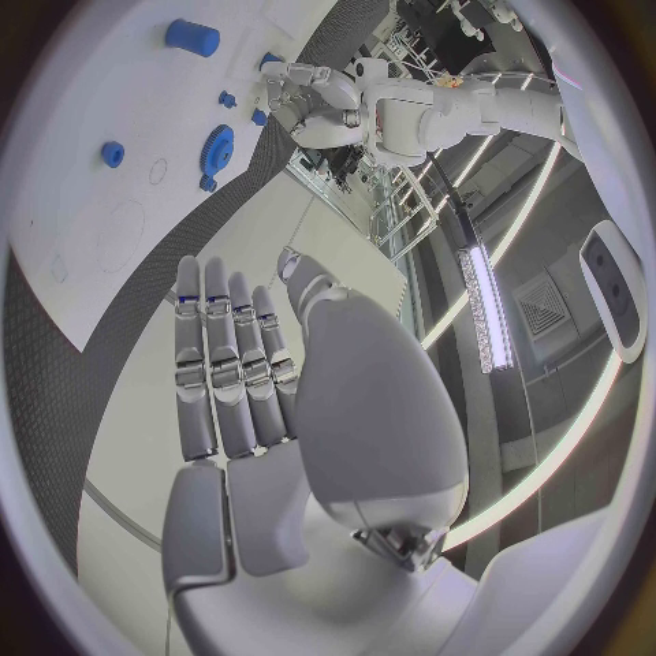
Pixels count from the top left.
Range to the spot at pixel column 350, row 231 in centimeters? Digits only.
123

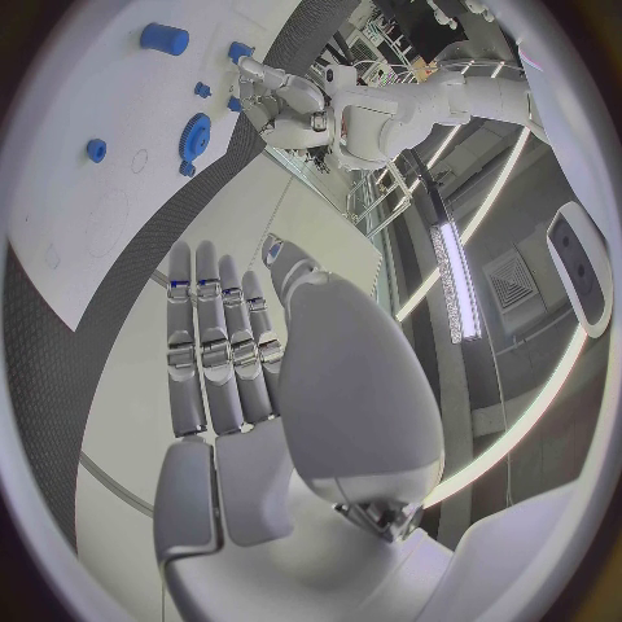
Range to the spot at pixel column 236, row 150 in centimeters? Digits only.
39

